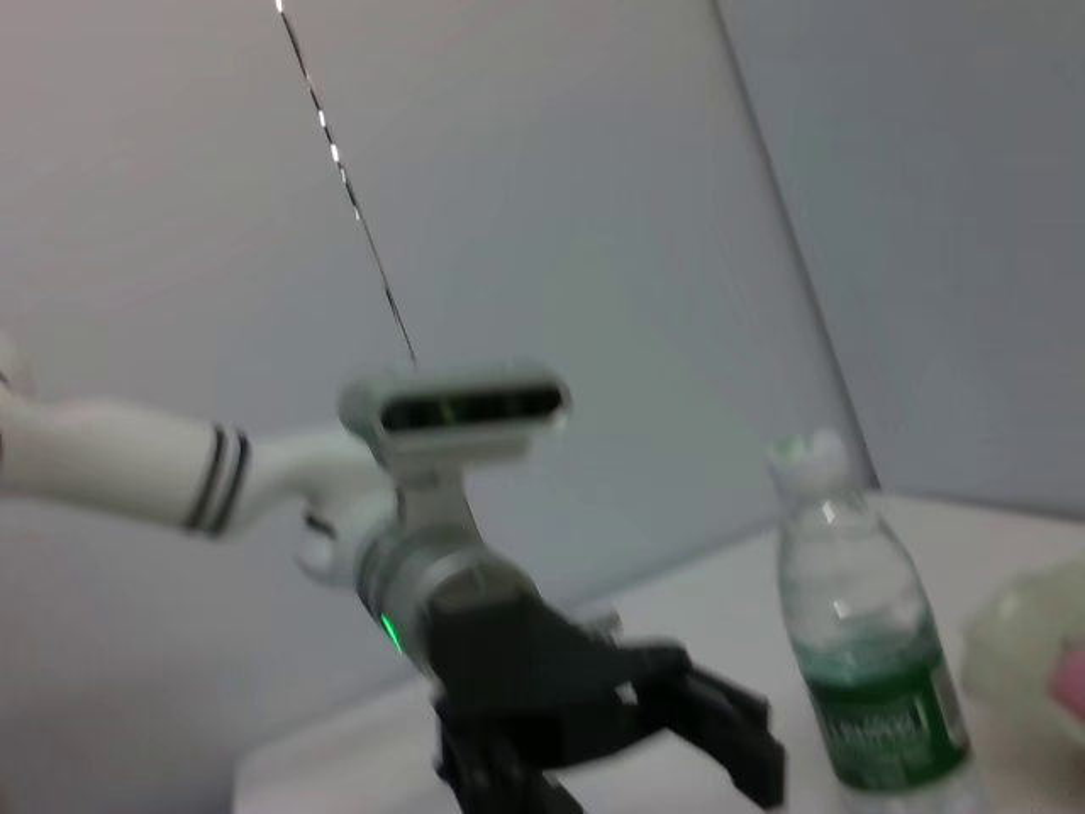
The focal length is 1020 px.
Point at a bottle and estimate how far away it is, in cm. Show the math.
Position in the image: (865, 663)
Opposite edges: (793, 653), (930, 607)
Size in the image = √((930 - 793)² + (653 - 607)²) = 145 px
Real size ≈ 5.9 cm
Distance = focal length · real size / size in the image = 1020 · 5.9 / 145 = 41.5 cm
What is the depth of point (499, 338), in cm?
88.3
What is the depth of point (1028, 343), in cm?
71.0
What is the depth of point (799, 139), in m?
0.876
